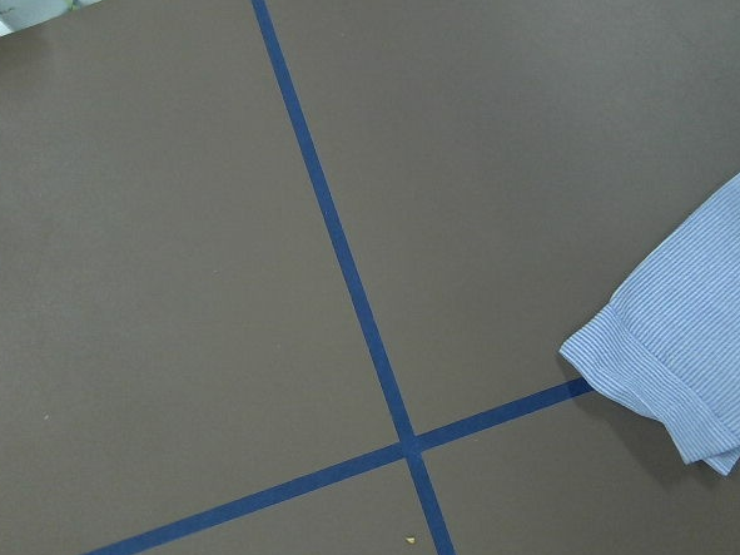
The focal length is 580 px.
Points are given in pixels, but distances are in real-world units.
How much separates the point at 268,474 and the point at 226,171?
0.211m

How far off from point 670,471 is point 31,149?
1.614ft

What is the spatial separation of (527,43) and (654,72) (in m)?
0.091

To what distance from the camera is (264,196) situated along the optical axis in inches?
16.26

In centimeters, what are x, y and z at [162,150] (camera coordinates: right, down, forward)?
(-15.2, -9.3, 43.1)

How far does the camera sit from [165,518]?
1.193 feet

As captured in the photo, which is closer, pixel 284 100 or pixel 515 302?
pixel 515 302

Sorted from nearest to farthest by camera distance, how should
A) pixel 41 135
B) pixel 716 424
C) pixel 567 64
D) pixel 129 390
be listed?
pixel 716 424 < pixel 129 390 < pixel 567 64 < pixel 41 135

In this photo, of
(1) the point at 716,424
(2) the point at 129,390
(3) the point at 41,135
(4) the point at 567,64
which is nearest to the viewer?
(1) the point at 716,424

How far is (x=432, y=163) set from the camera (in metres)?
0.407

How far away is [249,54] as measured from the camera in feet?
1.457

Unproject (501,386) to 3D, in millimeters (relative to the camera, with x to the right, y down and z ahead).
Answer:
(83, 68, 363)

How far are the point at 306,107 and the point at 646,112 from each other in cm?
24.0

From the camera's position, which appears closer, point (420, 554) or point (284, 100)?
point (420, 554)

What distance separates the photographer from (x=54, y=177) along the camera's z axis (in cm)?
43.4

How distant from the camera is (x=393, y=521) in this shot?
1.145 feet

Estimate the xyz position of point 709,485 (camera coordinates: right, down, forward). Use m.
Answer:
(0.200, 0.123, 0.337)

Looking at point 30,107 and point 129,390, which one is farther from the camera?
point 30,107

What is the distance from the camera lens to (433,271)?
0.387 m

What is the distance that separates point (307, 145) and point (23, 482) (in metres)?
0.292

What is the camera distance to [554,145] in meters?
0.401

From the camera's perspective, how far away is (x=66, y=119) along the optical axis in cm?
44.6

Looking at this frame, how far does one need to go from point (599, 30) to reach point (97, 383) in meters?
0.429
